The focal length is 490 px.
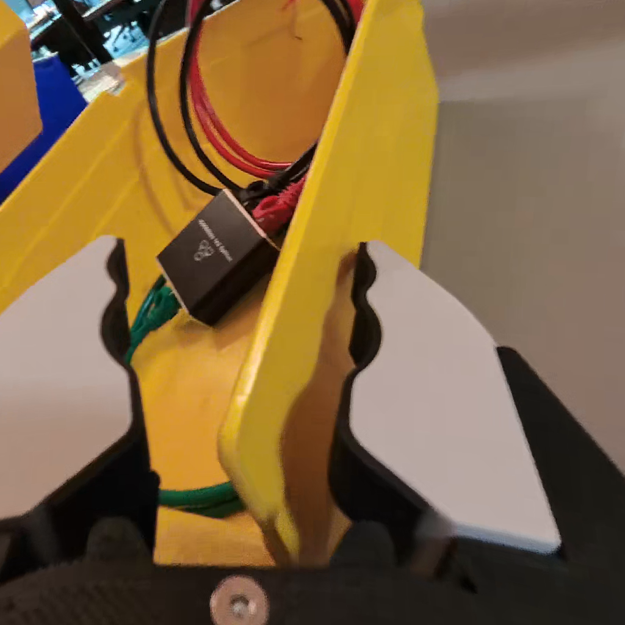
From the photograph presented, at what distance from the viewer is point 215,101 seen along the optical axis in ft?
1.058

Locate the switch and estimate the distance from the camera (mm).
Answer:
(219, 262), 246 mm

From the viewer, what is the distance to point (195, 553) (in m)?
0.185

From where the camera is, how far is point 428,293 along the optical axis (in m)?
0.110

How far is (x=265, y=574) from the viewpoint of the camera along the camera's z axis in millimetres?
56

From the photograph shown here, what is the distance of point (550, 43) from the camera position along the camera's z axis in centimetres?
29.0

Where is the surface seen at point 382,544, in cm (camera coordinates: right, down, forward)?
(0.7, 2.7, 6.4)

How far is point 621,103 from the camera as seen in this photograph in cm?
23.7

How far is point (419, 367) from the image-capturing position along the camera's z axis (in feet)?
0.300

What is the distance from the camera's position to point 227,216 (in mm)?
251
